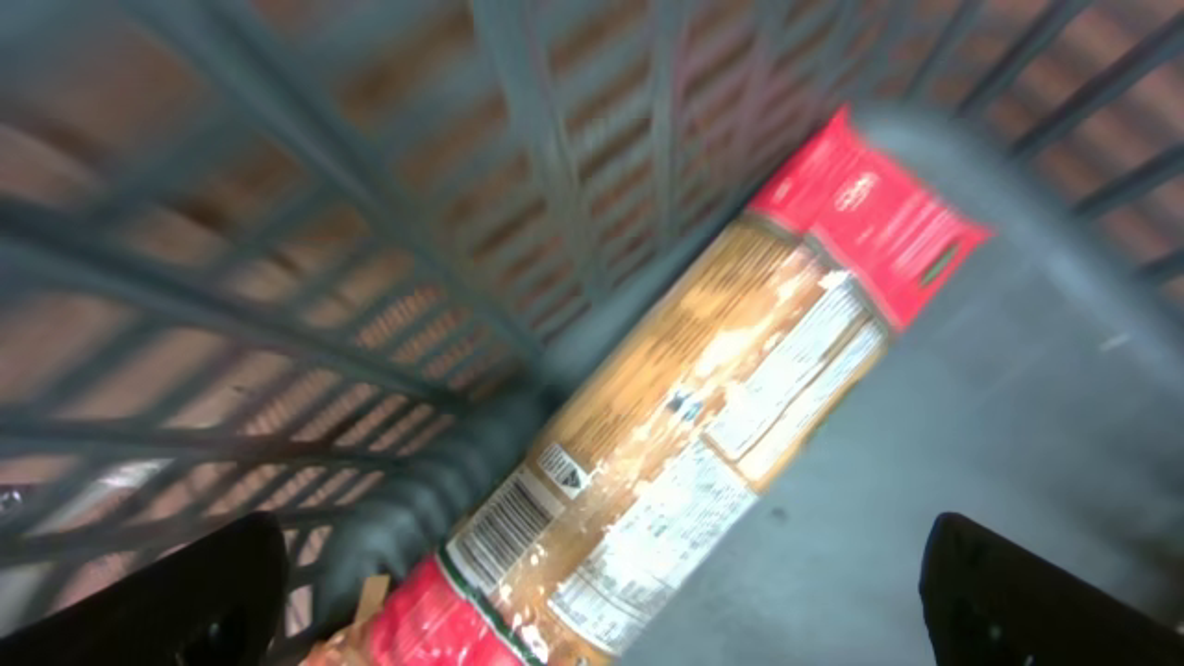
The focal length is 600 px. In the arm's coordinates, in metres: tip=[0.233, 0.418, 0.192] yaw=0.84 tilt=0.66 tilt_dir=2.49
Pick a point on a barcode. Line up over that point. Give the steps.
Barcode: at (515, 515)
Where the gripper would land: (612, 500)
Offset right in the image ≈ -0.037 m
Offset up in the image ≈ -0.006 m
Image right, in the arm's axes = (cos(yaw), sin(yaw)) = (cos(0.84), sin(0.84)) = (0.667, 0.745)
Image up, in the arm's axes = (-sin(yaw), cos(yaw)) = (-0.745, 0.667)
Move = offset right × image right + offset up × image up = -0.037 × (0.667, 0.745) + (-0.006) × (-0.745, 0.667) = (-0.020, -0.032) m
Target = tip + move = (0.233, 0.418) + (-0.020, -0.032) = (0.213, 0.386) m
Length of the move = √((-0.020)² + (-0.032)²) = 0.038 m
Lined up to begin with (within 0.02 m)? 0.038 ≥ 0.02, so no
